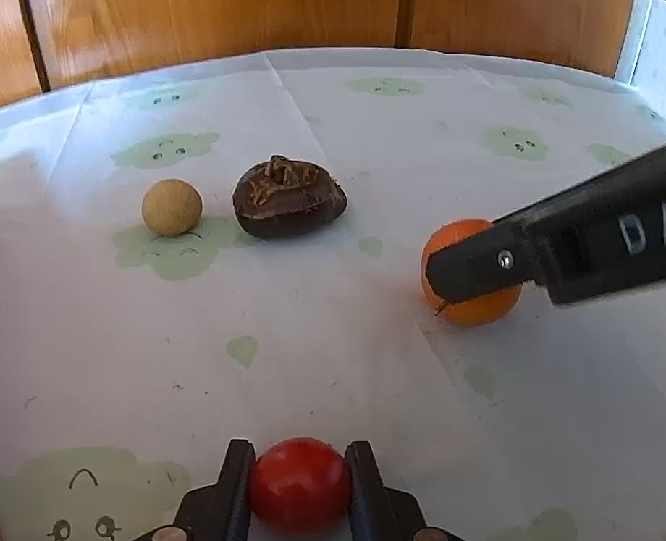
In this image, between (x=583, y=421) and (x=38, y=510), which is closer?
(x=38, y=510)

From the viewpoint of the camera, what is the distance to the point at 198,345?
0.15 m

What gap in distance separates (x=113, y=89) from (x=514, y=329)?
1.213 ft

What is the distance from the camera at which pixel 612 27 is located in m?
0.50

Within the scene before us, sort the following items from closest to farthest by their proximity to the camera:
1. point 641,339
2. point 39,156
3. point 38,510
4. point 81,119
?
1. point 38,510
2. point 641,339
3. point 39,156
4. point 81,119

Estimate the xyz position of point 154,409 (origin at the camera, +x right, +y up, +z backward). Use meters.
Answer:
(-0.057, -0.044, -0.130)

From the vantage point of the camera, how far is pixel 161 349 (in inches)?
5.81

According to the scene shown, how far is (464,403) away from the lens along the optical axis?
0.460 ft

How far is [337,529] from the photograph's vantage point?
106mm

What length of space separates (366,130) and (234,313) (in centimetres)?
17.5

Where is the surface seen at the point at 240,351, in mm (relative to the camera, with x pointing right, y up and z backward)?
(-32, -28, -150)

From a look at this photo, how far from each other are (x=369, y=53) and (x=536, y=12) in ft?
0.85

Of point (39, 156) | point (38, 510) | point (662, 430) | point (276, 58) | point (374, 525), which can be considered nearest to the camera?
point (374, 525)

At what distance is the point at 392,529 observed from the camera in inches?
2.94

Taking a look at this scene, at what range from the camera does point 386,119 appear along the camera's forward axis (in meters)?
0.30

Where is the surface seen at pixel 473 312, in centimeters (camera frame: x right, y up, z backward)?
(5.0, -1.4, -15.1)

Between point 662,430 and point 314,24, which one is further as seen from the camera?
point 314,24

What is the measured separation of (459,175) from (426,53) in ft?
0.87

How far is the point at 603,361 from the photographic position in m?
0.16

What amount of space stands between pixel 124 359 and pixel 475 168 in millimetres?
221

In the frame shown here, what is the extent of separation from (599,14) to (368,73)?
0.42 metres

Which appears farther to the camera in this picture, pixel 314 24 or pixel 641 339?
pixel 314 24

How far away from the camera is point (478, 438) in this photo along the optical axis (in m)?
0.13
